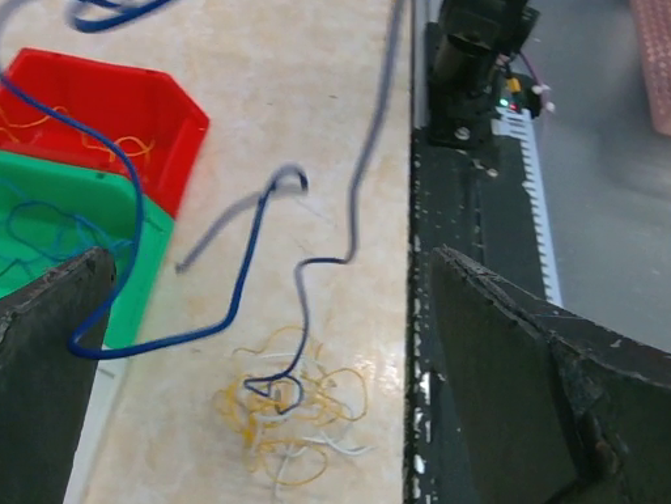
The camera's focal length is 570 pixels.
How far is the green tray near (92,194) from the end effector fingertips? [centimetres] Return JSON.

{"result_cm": 32.7}

